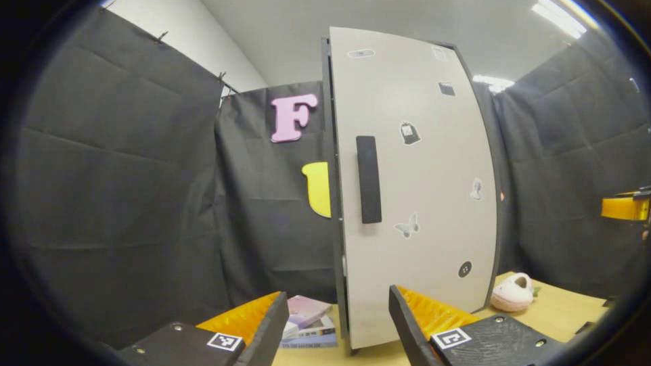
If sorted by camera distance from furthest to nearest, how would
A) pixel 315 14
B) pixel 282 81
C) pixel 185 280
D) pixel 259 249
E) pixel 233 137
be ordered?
pixel 282 81
pixel 315 14
pixel 233 137
pixel 259 249
pixel 185 280

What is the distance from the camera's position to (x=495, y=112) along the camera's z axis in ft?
3.404

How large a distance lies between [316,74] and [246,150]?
95.80 inches

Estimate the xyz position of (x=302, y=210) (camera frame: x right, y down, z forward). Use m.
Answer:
(-0.116, 0.153, 1.060)

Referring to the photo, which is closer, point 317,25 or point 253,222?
point 253,222

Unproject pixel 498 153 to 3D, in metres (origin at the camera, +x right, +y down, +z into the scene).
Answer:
(1.025, -0.193, 0.970)

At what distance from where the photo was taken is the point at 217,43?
1.657m

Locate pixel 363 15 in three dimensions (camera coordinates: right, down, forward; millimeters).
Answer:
(401, -2122, 1693)

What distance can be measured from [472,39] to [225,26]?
2.937m

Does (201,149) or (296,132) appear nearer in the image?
(201,149)

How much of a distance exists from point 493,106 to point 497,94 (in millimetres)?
157

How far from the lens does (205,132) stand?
109.5 centimetres

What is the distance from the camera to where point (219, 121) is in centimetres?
121.1

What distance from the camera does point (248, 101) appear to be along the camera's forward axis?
4.281 feet

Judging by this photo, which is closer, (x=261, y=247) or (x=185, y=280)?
(x=185, y=280)

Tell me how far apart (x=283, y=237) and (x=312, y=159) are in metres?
0.488

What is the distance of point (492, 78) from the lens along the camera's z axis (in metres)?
2.002

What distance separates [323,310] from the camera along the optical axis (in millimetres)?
623

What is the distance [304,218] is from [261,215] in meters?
0.228

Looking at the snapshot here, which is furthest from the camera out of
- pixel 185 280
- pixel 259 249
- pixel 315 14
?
pixel 315 14

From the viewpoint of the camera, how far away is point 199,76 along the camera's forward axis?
1026 millimetres

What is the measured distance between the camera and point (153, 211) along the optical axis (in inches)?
26.87

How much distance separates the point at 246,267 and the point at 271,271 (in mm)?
142
